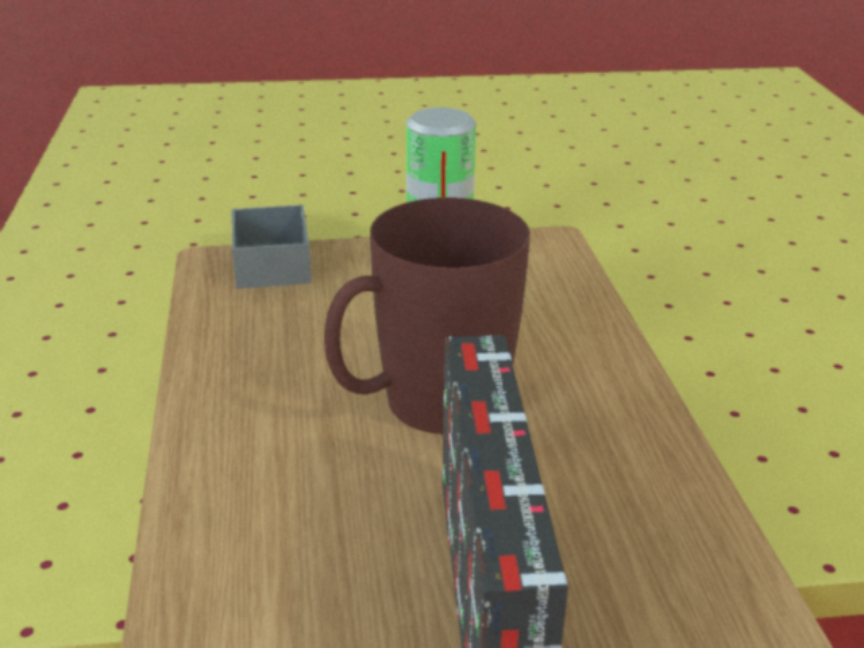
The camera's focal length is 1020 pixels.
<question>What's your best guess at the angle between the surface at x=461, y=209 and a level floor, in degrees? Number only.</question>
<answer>89</answer>
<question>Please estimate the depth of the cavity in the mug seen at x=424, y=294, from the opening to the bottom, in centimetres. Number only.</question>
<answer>12.4</answer>
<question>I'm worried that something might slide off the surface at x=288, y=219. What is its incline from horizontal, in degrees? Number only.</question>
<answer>90</answer>
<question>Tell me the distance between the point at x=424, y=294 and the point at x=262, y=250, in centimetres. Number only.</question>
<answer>24.7</answer>
